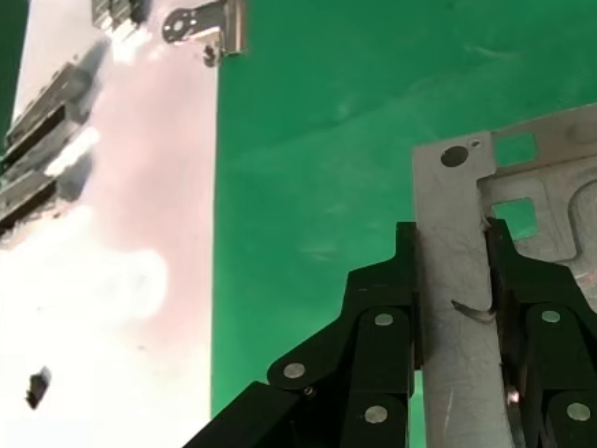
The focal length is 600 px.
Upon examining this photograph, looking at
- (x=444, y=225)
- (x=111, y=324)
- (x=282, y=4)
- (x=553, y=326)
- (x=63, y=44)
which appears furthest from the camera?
(x=63, y=44)

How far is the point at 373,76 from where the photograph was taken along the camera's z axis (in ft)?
0.951

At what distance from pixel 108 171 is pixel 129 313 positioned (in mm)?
150

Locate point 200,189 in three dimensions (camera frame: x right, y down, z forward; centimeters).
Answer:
(-7.7, -2.8, 51.4)

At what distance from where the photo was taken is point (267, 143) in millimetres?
324

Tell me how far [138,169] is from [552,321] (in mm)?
509

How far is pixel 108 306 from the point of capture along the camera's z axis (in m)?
0.554

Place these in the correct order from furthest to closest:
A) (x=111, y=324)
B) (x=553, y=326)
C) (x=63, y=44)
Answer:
(x=63, y=44)
(x=111, y=324)
(x=553, y=326)

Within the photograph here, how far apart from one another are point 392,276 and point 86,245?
0.506 meters

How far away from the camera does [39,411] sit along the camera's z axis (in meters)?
0.582

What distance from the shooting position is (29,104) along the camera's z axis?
0.721 m

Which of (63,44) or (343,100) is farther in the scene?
(63,44)

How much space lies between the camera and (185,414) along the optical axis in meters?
0.465

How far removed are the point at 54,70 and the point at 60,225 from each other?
0.210 m

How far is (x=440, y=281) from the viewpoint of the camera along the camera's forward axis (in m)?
0.152

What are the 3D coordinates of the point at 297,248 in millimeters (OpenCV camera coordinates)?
(1, 12, 290)

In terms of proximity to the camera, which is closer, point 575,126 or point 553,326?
point 553,326

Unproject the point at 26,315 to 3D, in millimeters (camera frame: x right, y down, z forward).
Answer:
(-257, 89, 632)

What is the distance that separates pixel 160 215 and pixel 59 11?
0.379 m

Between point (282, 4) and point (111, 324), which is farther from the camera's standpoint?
point (111, 324)

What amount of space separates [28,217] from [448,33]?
515 millimetres

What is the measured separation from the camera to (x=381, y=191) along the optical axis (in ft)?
0.878

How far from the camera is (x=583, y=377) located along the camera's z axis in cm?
9.5
